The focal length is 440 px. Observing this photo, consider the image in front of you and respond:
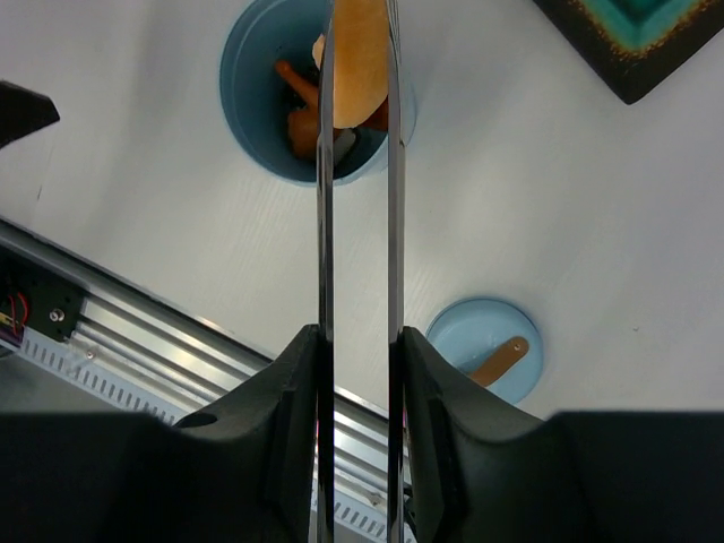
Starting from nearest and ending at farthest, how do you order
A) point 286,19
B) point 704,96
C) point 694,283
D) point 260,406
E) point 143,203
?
point 260,406 < point 286,19 < point 704,96 < point 694,283 < point 143,203

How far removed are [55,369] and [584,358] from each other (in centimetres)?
56.6

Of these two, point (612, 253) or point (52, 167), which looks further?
point (52, 167)

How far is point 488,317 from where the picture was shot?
394 millimetres

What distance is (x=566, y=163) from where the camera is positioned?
0.369 m

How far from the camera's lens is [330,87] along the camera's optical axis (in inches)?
7.28

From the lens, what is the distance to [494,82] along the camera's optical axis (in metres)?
0.361

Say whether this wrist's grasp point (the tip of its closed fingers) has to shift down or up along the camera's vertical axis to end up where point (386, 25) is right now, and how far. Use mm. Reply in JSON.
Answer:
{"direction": "up", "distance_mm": 120}

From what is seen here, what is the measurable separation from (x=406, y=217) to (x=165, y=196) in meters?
0.234

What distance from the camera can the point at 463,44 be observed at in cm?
35.8

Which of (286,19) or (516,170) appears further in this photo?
(516,170)

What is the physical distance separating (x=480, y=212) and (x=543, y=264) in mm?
73

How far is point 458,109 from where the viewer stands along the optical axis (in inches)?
14.60

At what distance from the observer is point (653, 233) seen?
14.70 inches

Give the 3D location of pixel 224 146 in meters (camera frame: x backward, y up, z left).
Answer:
(-0.407, 0.120, 0.131)

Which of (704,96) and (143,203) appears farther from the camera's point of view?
(143,203)

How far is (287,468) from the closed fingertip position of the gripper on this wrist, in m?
0.078

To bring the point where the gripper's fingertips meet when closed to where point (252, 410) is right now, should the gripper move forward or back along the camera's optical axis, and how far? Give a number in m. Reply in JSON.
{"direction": "back", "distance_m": 0.070}

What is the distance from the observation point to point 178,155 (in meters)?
0.416

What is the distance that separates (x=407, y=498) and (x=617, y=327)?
0.269 m

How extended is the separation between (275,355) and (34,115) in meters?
0.290

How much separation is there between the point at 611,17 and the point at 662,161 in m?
0.119

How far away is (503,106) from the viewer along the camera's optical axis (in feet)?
1.198

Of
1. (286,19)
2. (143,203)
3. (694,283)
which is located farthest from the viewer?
(143,203)

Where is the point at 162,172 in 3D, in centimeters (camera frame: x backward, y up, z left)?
(-42.3, 10.0, 19.6)

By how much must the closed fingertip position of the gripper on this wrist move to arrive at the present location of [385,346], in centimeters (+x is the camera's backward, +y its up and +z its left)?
(-28.6, -5.0, -2.0)

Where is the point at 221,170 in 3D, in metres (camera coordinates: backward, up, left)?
(-0.414, 0.099, 0.136)
